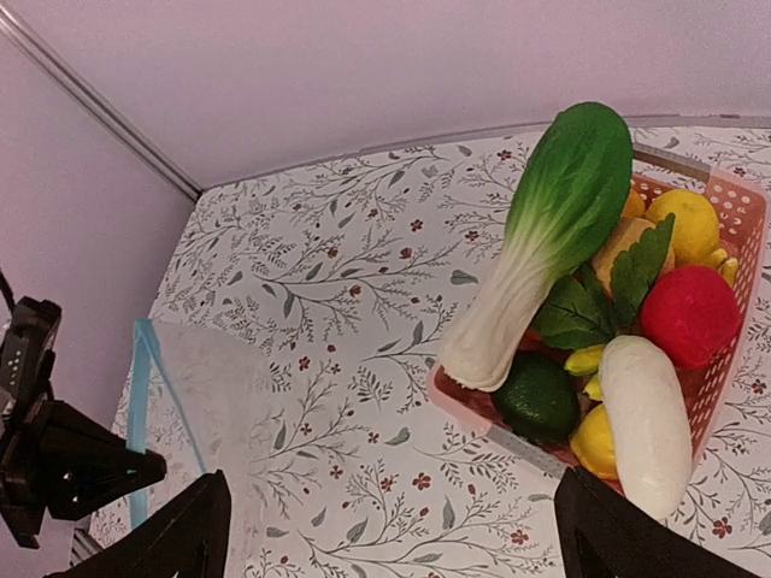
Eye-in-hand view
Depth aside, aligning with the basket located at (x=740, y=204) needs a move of 12.5 inches right and 1.6 inches up.
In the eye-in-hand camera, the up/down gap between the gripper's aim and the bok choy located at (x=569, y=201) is 1.1 inches up.
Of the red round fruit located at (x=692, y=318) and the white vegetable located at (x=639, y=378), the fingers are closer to the white vegetable.
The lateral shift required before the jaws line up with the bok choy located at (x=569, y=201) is 5.0 inches right.
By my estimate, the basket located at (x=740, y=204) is 10.6 inches from the camera.
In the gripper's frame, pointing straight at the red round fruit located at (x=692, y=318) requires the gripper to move down.
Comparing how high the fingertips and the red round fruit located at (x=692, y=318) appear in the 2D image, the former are lower.
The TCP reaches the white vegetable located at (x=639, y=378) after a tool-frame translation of 6.2 inches right, 2.3 inches down and 4.4 inches forward.
